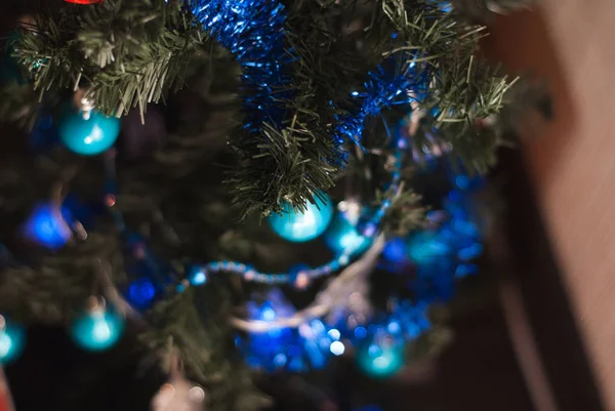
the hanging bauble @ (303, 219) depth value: 716 mm
